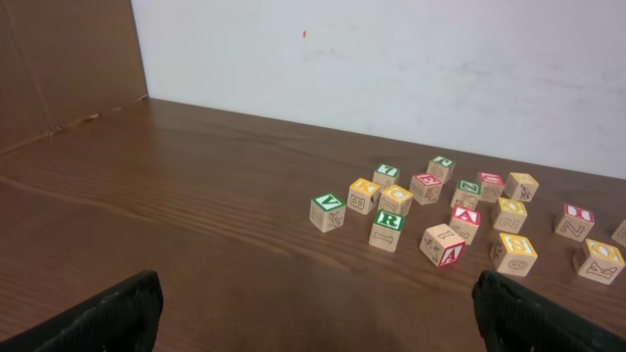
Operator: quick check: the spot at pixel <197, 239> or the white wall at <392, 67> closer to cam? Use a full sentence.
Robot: Depth-wise, of the spot at pixel <197, 239> and the white wall at <392, 67>, the nearer is the spot at pixel <197, 239>.
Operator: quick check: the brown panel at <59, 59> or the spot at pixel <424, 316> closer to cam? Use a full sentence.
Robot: Depth-wise, of the brown panel at <59, 59> and the spot at pixel <424, 316>, the nearer is the spot at pixel <424, 316>.
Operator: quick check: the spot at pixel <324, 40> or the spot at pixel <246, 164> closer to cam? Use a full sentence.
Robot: Depth-wise, of the spot at pixel <324, 40> and the spot at pixel <246, 164>, the nearer is the spot at pixel <246, 164>.
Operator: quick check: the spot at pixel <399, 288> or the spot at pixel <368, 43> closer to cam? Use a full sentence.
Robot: Depth-wise, of the spot at pixel <399, 288> and the spot at pixel <368, 43>, the nearer is the spot at pixel <399, 288>.
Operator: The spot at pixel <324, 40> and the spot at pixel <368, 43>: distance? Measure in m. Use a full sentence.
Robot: The actual distance between the spot at pixel <324, 40> and the spot at pixel <368, 43> is close to 0.08 m.
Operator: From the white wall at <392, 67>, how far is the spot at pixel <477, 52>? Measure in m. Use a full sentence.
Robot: The white wall at <392, 67> and the spot at pixel <477, 52> are 0.14 m apart.
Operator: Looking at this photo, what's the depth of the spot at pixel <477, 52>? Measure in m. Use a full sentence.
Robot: In this image, the depth of the spot at pixel <477, 52> is roughly 0.51 m.
